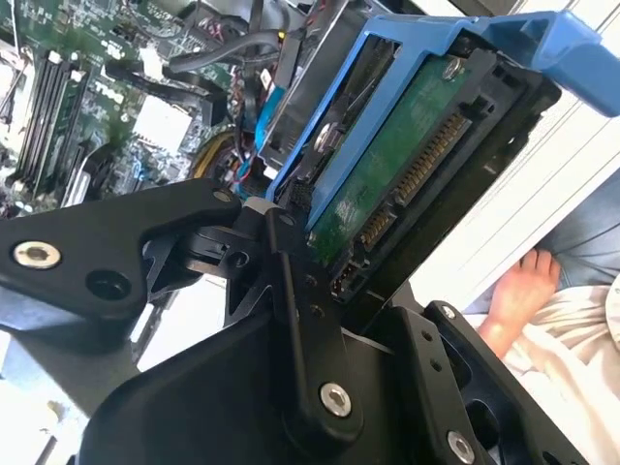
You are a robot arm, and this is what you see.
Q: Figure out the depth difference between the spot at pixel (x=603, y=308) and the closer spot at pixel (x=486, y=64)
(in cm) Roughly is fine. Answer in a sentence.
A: It's 57 centimeters farther away.
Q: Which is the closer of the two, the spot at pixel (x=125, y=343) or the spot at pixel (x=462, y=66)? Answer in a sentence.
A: The spot at pixel (x=125, y=343) is closer to the camera.
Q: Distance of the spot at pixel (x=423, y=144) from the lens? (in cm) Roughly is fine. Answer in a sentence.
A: That's 9 centimeters.
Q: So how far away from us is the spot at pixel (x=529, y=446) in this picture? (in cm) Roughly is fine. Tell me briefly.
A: 8 centimeters or so.
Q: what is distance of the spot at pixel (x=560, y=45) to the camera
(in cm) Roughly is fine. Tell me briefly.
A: Roughly 7 centimeters.
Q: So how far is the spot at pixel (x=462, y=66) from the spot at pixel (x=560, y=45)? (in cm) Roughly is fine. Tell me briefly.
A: roughly 2 centimeters
